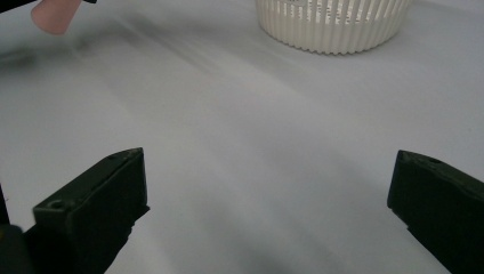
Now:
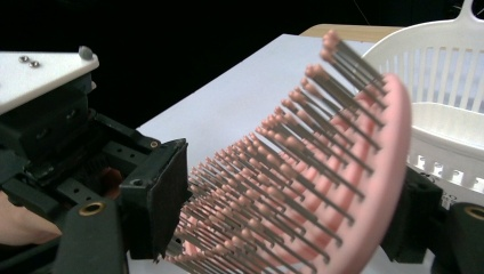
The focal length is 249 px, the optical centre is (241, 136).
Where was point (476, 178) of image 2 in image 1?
out of view
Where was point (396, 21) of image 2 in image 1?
out of view
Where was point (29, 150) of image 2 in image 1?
out of view
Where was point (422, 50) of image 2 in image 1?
out of view
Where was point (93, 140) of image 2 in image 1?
out of view
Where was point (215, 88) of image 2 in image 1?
out of view
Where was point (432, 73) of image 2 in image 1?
out of view
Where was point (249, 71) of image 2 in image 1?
out of view
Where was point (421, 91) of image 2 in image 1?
out of view
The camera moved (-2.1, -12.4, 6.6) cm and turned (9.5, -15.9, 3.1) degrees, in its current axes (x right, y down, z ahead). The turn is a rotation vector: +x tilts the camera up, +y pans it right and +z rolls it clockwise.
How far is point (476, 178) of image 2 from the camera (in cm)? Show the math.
Same point in image 1: out of view, so can't triangulate
Depth by eye ≈ 11.1 cm
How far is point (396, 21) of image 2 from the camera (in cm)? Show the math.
Same point in image 1: out of view, so can't triangulate
Depth by eye ≈ 112.3 cm
